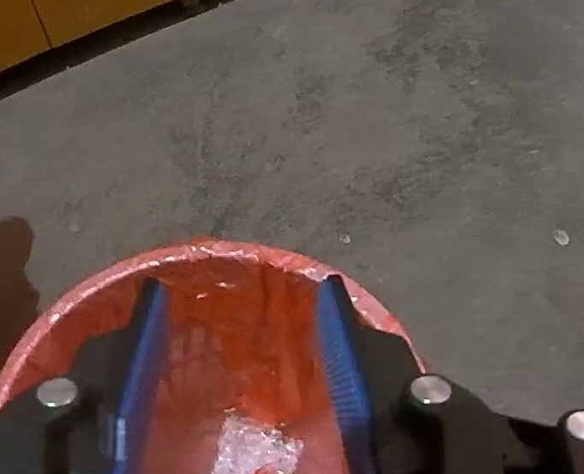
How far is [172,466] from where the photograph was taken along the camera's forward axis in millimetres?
436

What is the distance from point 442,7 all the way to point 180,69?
0.557 metres

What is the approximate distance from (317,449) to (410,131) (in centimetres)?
51.0

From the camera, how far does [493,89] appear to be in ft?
2.680

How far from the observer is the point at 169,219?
0.738 meters

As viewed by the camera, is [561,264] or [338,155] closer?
[561,264]

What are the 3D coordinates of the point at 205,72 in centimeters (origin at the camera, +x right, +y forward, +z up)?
(-16.2, 95.3, 31.0)

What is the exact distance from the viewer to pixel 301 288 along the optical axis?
339 mm

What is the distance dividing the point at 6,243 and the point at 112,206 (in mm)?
189

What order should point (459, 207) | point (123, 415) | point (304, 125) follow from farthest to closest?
point (304, 125), point (459, 207), point (123, 415)

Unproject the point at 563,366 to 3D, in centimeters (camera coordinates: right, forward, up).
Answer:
(30.3, 52.1, -15.2)

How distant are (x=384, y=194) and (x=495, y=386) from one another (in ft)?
1.003

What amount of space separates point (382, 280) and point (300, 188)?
0.193 metres

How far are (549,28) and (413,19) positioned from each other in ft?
0.935

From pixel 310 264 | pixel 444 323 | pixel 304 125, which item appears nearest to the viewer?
pixel 310 264

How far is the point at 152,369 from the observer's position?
0.096 metres

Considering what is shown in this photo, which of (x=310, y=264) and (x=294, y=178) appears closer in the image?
(x=310, y=264)

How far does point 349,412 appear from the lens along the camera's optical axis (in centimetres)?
8.8

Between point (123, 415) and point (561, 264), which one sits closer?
point (123, 415)

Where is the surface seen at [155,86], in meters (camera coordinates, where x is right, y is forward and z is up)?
(-0.258, 0.947, 0.284)

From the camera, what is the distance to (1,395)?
0.291 metres

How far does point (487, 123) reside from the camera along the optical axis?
0.769m

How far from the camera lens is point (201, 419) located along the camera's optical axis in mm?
467
